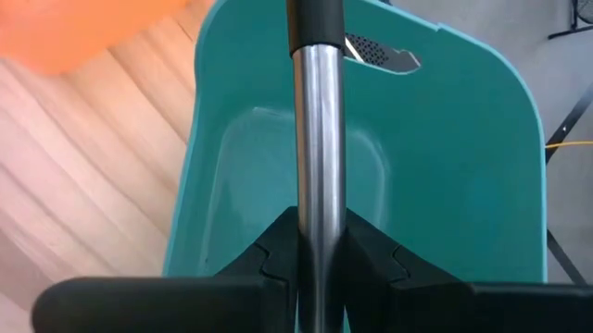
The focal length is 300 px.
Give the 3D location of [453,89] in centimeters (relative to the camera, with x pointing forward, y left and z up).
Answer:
(17.6, -9.4, 4.7)

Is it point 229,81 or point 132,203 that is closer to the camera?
point 229,81

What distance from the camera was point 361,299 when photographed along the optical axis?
0.076m

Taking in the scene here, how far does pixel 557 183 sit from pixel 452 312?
84.48 inches

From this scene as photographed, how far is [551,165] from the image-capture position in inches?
64.38

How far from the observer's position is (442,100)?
7.29 inches

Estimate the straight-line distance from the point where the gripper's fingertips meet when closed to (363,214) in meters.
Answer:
0.144

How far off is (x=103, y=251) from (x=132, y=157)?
0.064 meters

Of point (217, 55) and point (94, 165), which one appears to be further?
point (94, 165)

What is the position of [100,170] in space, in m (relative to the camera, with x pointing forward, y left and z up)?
(0.199, 0.129, -0.001)

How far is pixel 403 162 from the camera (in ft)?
0.769

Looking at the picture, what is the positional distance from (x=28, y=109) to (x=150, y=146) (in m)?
0.075

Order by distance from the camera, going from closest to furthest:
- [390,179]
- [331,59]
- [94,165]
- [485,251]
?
1. [331,59]
2. [485,251]
3. [94,165]
4. [390,179]

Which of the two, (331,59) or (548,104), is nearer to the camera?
(331,59)

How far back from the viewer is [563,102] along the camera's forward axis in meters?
1.721

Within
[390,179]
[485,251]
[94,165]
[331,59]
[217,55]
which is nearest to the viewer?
[331,59]

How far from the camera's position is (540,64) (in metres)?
1.698

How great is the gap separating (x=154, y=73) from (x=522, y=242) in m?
0.254

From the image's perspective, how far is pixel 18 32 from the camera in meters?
0.193

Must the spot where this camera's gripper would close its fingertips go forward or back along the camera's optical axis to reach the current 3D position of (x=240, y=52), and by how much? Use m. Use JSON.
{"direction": "forward", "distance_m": 0.046}

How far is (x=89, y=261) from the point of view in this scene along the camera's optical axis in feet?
0.625

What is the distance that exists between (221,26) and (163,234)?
0.478ft

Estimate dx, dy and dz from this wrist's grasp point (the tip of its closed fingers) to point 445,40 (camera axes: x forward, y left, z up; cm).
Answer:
(4.4, -6.7, 8.4)

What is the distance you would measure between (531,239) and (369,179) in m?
0.117

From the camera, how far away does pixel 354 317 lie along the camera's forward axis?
8.2cm

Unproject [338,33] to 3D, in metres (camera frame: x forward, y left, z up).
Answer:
(0.084, -0.012, 0.038)

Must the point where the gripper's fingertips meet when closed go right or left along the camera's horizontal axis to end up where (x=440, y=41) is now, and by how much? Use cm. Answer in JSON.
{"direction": "right", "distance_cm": 6.5}
